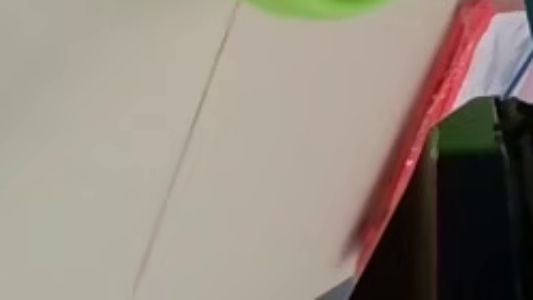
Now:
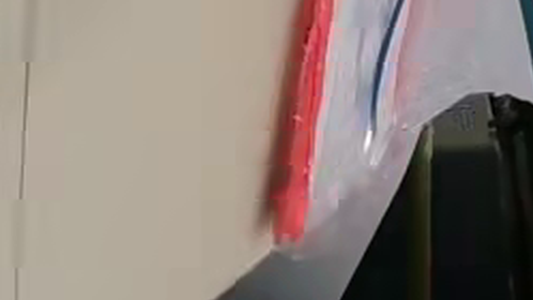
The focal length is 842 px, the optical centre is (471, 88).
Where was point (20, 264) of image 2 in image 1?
[140, 264]
